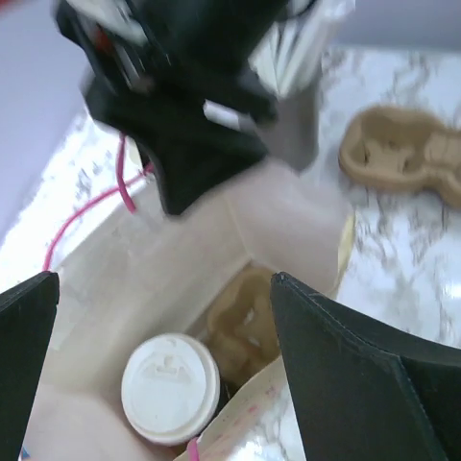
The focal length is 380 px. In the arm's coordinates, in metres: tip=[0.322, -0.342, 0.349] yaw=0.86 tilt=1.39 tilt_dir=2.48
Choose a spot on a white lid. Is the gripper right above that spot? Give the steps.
White lid: pixel (171, 375)
Where the gripper would land: (257, 387)
Gap right in the picture: about -0.058 m
Gap up in the picture: about -0.005 m, ignoring height (the point only appears above the landing spot because of the viewpoint)
Picture right, in the arm's axes = (cos(yaw), sin(yaw)) = (cos(0.86), sin(0.86)) = (0.652, 0.758)
Picture up, in the arm's axes = (-sin(yaw), cos(yaw)) = (-0.758, 0.652)
Move = gap right * picture right + gap up * picture up = -0.058 * (0.652, 0.758) + (-0.005) * (-0.758, 0.652) = (-0.034, -0.047) m
Goal = tip + move = (0.322, -0.342) + (-0.034, -0.047) = (0.288, -0.389) m
Distance to move = sqrt((-0.034)^2 + (-0.047)^2) = 0.058 m
Lined up (within 0.02 m)? 0.058 >= 0.02, so no
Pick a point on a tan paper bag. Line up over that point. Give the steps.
Tan paper bag: pixel (143, 279)
Where the gripper would land: (257, 387)
Gap right in the picture: about -0.065 m
Gap up in the picture: about 0.063 m
Picture right, in the arm's axes = (cos(yaw), sin(yaw)) = (cos(0.86), sin(0.86)) = (0.652, 0.758)
Picture up, in the arm's axes = (-sin(yaw), cos(yaw)) = (-0.758, 0.652)
Move = gap right * picture right + gap up * picture up = -0.065 * (0.652, 0.758) + 0.063 * (-0.758, 0.652) = (-0.090, -0.008) m
Goal = tip + move = (0.322, -0.342) + (-0.090, -0.008) = (0.232, -0.350) m
Distance to move = sqrt((-0.090)^2 + (-0.008)^2) = 0.090 m
Lined up before moving (within 0.02 m)? 0.090 >= 0.02, so no
